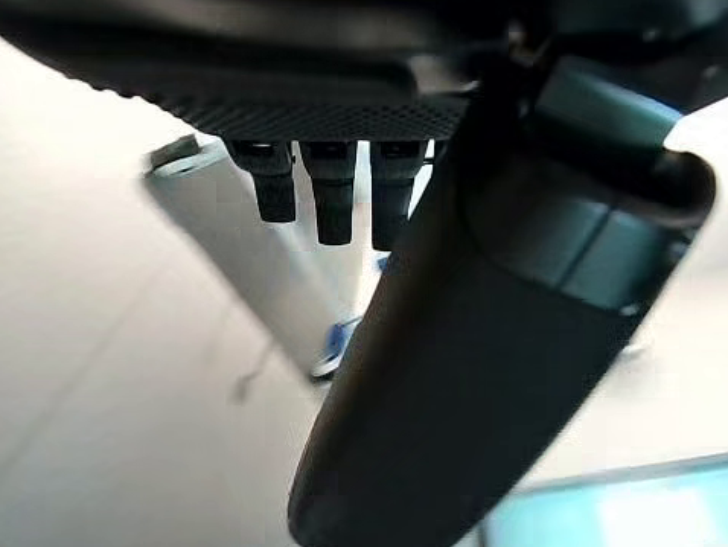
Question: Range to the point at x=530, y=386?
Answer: Approx. 0.060 m.

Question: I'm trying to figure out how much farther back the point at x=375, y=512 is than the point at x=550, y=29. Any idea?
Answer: Approx. 0.026 m.

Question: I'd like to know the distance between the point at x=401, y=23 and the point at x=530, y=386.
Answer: Approx. 0.046 m.

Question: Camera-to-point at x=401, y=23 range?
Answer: Approx. 0.050 m.

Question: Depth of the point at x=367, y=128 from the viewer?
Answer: Approx. 0.077 m.

